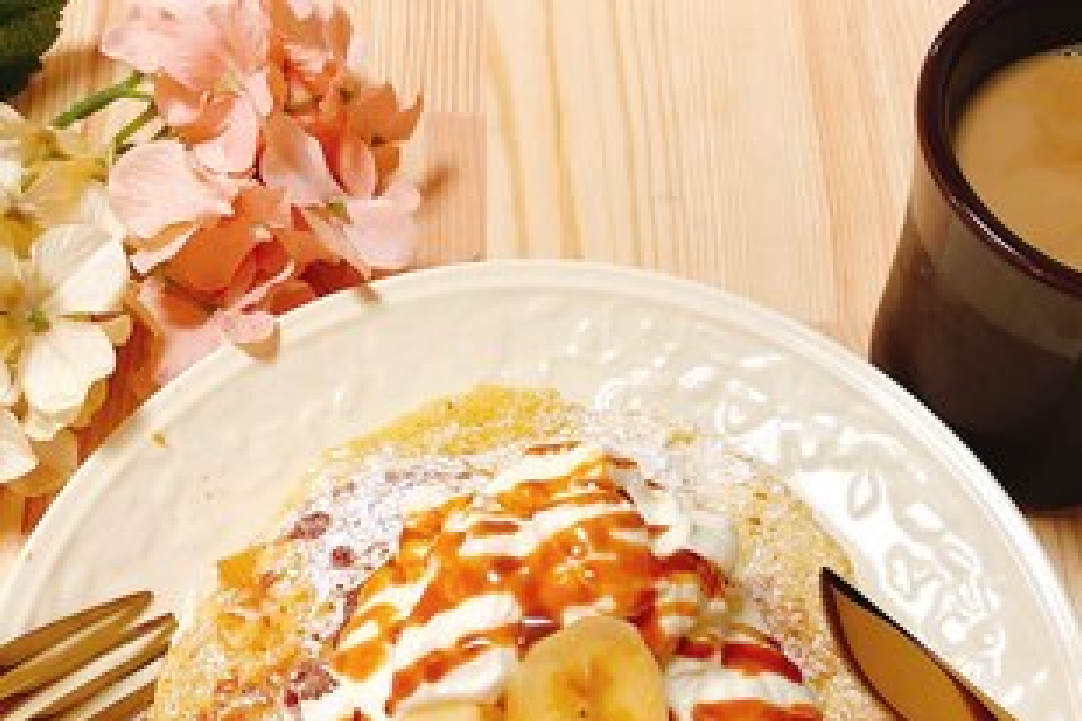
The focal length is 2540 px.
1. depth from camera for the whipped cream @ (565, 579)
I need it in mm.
484
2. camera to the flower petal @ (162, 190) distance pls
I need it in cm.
55.5
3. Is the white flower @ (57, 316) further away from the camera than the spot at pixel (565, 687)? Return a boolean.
True
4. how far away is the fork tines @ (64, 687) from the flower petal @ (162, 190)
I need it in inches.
4.5
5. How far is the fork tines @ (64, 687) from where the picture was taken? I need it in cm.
52.4
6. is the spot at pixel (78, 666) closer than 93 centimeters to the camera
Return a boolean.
True
